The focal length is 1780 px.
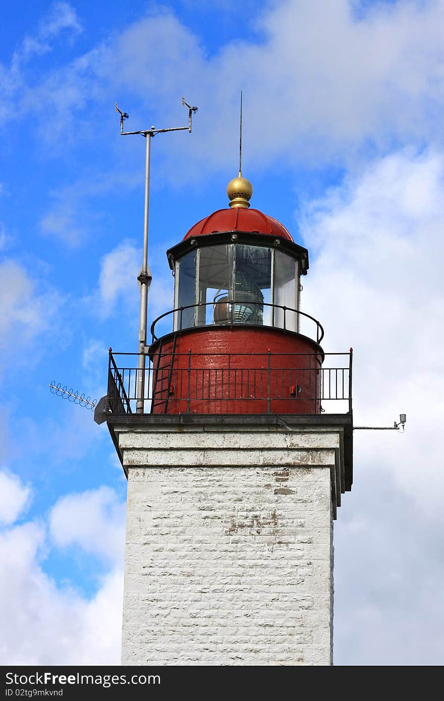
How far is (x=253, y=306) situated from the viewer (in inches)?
1012

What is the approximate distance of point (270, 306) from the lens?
25609mm

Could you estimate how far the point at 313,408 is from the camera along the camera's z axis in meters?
25.1

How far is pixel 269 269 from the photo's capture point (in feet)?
85.3

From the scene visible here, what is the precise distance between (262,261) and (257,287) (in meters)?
0.40

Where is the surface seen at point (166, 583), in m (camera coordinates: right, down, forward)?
(-0.74, 3.11, 23.77)

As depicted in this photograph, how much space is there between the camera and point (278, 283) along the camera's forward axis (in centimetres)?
2605

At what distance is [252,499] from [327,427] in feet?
4.66

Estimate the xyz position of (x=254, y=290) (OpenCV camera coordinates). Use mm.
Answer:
(466, -877, 25891)

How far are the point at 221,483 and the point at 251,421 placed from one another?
0.93 metres

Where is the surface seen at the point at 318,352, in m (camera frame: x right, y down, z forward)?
(1.40, 0.03, 25.83)

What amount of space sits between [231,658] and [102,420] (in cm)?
377

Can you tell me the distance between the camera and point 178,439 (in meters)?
24.4

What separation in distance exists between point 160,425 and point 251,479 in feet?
4.78

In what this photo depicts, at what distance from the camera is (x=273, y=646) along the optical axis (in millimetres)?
23328

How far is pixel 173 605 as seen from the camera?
23641 mm

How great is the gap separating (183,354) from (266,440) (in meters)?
1.89

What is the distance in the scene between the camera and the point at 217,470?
24281 millimetres
